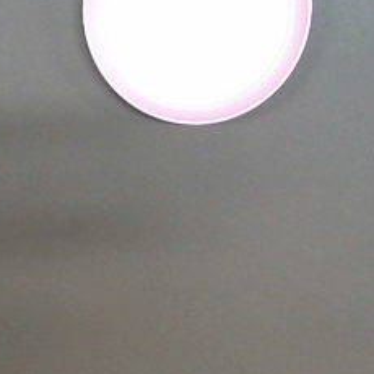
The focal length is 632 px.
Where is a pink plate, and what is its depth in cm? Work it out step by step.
Position in the image: (197, 7)
Opposite edges: (82, 7), (311, 7)
Span in the image = 311 − 82 = 229 px
Real span ≈ 19.7 cm
Distance = focal length × real span ÷ span in the image = 632 × 19.7 ÷ 229 = 54.4 cm
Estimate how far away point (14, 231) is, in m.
0.62
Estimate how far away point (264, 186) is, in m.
0.60
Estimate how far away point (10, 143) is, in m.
0.60
